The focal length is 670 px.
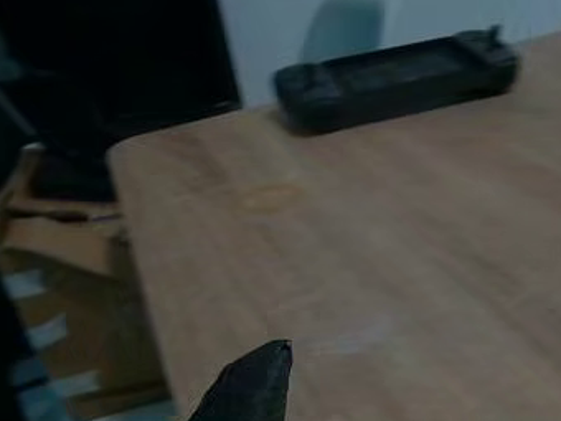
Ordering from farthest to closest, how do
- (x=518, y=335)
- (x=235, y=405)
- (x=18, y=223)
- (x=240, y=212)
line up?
(x=18, y=223) → (x=240, y=212) → (x=518, y=335) → (x=235, y=405)

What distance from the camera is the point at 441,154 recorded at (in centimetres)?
47.4

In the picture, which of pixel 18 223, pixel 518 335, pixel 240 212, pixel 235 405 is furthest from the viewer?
pixel 18 223

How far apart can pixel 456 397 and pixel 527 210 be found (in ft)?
0.540

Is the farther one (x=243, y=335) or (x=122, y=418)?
(x=122, y=418)

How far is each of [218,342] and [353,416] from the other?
0.283 ft

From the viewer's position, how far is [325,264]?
0.359m

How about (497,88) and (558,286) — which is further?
(497,88)

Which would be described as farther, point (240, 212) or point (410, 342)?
point (240, 212)

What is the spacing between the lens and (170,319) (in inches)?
13.40

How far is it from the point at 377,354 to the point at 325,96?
1.023 ft

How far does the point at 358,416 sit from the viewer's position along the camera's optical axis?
0.811ft

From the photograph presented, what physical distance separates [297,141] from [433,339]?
11.66 inches

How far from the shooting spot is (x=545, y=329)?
0.272 metres

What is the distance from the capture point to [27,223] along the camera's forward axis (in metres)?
0.828

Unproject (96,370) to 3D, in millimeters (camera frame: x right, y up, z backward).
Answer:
(-226, -201, -853)

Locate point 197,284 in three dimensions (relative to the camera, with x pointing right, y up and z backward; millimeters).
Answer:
(-44, -41, -366)

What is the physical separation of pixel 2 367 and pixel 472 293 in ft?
2.774

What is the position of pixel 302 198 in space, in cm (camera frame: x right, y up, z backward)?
(1.6, 0.7, -44.4)

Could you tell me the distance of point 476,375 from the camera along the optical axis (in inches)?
10.03

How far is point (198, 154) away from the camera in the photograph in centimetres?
56.3

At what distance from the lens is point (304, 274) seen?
1.161 feet

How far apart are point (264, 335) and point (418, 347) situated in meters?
0.072
